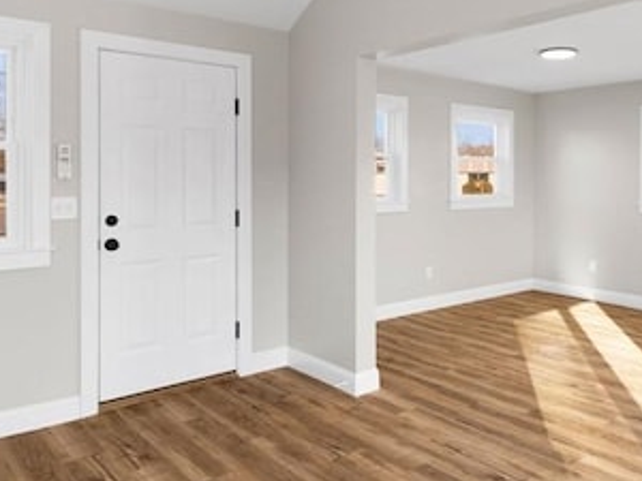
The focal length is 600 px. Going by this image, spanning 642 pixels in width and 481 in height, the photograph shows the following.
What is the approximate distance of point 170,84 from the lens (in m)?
4.01

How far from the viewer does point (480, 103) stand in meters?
6.34

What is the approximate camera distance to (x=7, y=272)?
3.68 metres

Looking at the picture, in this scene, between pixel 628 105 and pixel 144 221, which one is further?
pixel 628 105

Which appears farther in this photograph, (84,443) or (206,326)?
(206,326)

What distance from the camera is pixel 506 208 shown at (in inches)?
264

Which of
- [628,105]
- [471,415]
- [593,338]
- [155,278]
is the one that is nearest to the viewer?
[471,415]

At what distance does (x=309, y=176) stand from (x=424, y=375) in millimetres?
1616

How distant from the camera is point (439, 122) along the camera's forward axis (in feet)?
20.0

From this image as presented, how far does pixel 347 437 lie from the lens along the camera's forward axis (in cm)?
335

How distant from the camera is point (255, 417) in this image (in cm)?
370

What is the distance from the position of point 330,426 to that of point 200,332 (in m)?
1.24

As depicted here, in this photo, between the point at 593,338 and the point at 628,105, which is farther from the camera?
the point at 628,105

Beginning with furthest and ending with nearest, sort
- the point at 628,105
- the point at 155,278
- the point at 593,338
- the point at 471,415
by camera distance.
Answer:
the point at 628,105
the point at 593,338
the point at 155,278
the point at 471,415

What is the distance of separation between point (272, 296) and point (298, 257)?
34cm

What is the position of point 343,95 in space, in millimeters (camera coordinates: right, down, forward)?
(163, -945, 3822)

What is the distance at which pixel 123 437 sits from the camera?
11.8 feet

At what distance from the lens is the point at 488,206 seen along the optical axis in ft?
21.5

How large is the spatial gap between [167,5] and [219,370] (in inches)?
95.6

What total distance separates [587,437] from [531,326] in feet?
7.82

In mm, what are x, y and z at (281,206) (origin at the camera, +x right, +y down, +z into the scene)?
(-248, -265, 4483)

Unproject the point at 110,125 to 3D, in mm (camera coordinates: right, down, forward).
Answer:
(-1213, -715, 3859)

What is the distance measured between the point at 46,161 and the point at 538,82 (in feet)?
15.3
